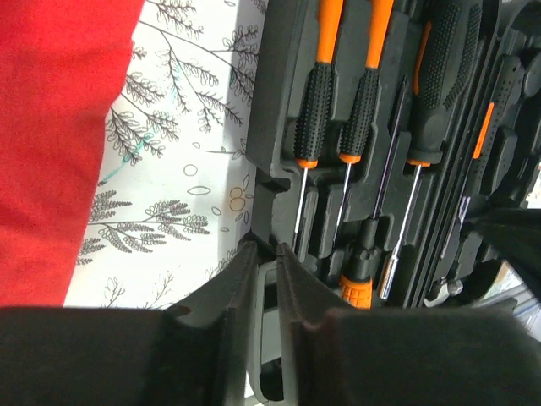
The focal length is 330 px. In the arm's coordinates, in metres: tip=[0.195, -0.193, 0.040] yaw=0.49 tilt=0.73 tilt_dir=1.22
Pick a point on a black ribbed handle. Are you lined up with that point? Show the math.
Black ribbed handle: pixel (310, 123)
Going straight down, the gripper lands at: (257, 243)
Error right in the image ≈ 0.027 m
Error up in the image ≈ 0.053 m
Image right, in the arm's axes = (cos(yaw), sin(yaw)) = (cos(0.49), sin(0.49)) = (0.882, 0.471)
Image up, in the arm's axes = (-sin(yaw), cos(yaw)) = (-0.471, 0.882)
Move = error right × image right + error up × image up = 0.027 × (0.882, 0.471) + 0.053 × (-0.471, 0.882) = (-0.001, 0.059) m
New position = tip + move = (0.195, -0.193) + (-0.001, 0.059) = (0.194, -0.134) m
Length of the move = √((-0.001)² + 0.059²) = 0.059 m
Lined up (within 0.02 m)? 0.059 ≥ 0.02, so no
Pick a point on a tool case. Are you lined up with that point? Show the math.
Tool case: pixel (445, 261)
Going straight down, the gripper lands at: (257, 243)
Error right in the image ≈ 0.177 m
Error up in the image ≈ -0.072 m
Image right, in the arm's axes = (cos(yaw), sin(yaw)) = (cos(0.49), sin(0.49)) = (0.882, 0.471)
Image up, in the arm's axes = (-sin(yaw), cos(yaw)) = (-0.471, 0.882)
Move = error right × image right + error up × image up = 0.177 × (0.882, 0.471) + (-0.072) × (-0.471, 0.882) = (0.190, 0.020) m
New position = tip + move = (0.195, -0.193) + (0.190, 0.020) = (0.385, -0.173) m
Length of the move = √(0.190² + 0.020²) = 0.191 m
Lined up (within 0.02 m)? 0.191 ≥ 0.02, so no
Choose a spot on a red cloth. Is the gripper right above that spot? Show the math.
Red cloth: pixel (66, 48)
Going straight down, the gripper lands at: (257, 243)
Error right in the image ≈ -0.060 m
Error up in the image ≈ 0.082 m
Image right, in the arm's axes = (cos(yaw), sin(yaw)) = (cos(0.49), sin(0.49)) = (0.882, 0.471)
Image up, in the arm's axes = (-sin(yaw), cos(yaw)) = (-0.471, 0.882)
Move = error right × image right + error up × image up = -0.060 × (0.882, 0.471) + 0.082 × (-0.471, 0.882) = (-0.092, 0.044) m
New position = tip + move = (0.195, -0.193) + (-0.092, 0.044) = (0.103, -0.149) m
Length of the move = √((-0.092)² + 0.044²) = 0.102 m
Lined up (within 0.02 m)? 0.102 ≥ 0.02, so no
